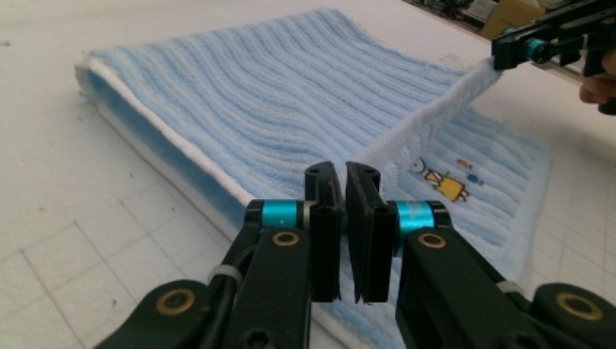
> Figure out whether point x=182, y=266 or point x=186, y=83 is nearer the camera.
Point x=182, y=266
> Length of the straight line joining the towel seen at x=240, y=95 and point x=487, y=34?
About 3143 mm
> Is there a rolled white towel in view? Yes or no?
No
